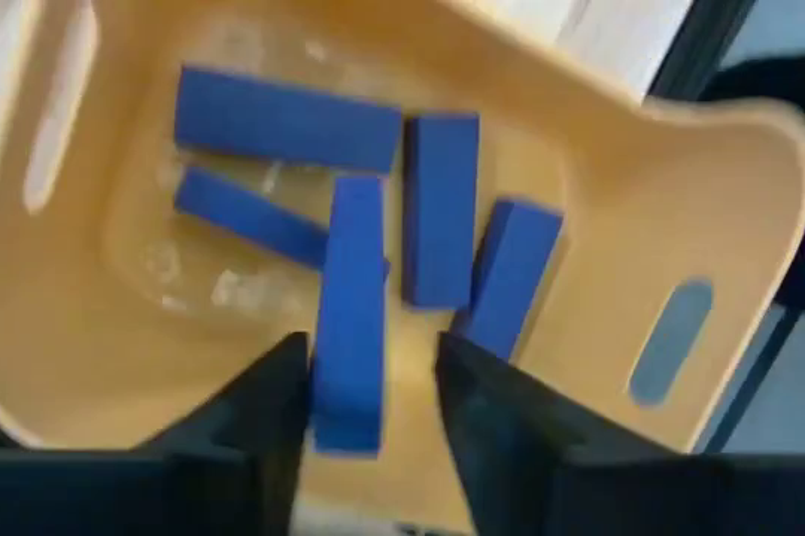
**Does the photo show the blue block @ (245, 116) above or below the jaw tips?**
Above.

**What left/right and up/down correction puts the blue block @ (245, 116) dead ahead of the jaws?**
Left 39 millimeters and up 49 millimeters.

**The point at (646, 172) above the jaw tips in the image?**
Yes.

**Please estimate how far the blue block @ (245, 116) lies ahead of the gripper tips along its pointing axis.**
About 68 millimeters.

